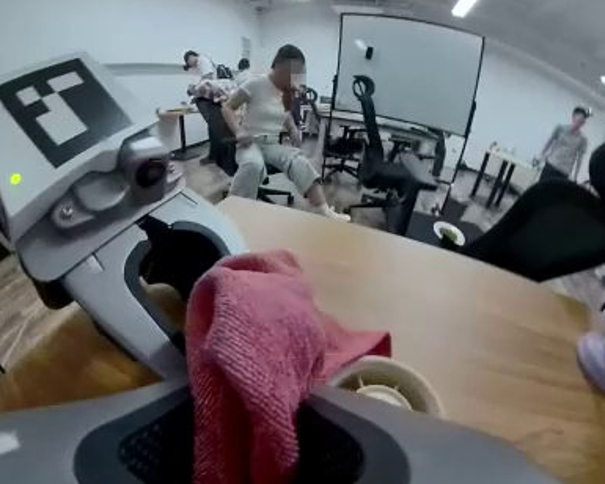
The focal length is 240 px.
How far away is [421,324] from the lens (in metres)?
0.204

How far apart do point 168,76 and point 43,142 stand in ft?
14.506

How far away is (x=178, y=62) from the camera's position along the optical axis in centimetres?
308.4

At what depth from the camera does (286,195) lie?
247.9cm

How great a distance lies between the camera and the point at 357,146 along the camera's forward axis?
2.915 m

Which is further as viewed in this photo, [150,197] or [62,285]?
[150,197]

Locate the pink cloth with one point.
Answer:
(247, 344)

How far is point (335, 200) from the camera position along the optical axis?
8.302ft

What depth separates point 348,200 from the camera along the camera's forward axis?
8.385ft

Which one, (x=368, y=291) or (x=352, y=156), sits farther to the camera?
(x=352, y=156)

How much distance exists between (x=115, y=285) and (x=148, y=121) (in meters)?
0.091

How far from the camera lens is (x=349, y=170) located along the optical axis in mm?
3108

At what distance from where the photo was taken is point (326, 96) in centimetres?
509.1

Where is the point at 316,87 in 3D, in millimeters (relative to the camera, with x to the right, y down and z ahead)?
(439, -3507, 5037)

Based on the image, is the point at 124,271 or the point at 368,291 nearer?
the point at 124,271

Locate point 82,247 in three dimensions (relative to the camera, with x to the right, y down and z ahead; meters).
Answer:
(-0.105, 0.000, 0.084)

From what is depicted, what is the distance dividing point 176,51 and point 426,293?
4.659m

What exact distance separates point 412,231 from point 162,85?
4.072 meters
